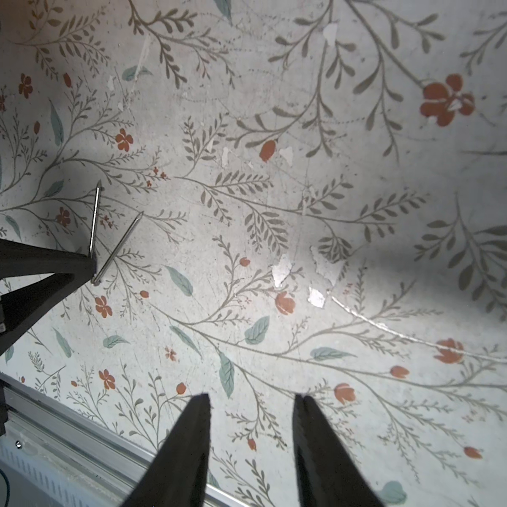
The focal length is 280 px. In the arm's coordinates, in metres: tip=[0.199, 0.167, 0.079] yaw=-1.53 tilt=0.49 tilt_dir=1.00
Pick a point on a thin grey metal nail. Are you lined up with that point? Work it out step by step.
Thin grey metal nail: pixel (96, 280)
Spot straight below the gripper: (308, 320)
Error right in the image ≈ -0.172 m
Error up in the image ≈ 0.000 m
Image right, in the arm's axes = (cos(yaw), sin(yaw)) = (cos(-1.53), sin(-1.53)) = (0.041, -0.999)
Image up, in the arm's axes = (-sin(yaw), cos(yaw)) = (0.999, 0.041)
Move = error right × image right + error up × image up = -0.172 × (0.041, -0.999) + 0.000 × (0.999, 0.041) = (-0.007, 0.172) m
New position = tip + move = (0.199, 0.167) + (-0.007, 0.172) = (0.192, 0.339) m
Distance to move = √((-0.007)² + 0.172²) = 0.172 m
Lined up (within 0.02 m)? 0.172 ≥ 0.02, so no
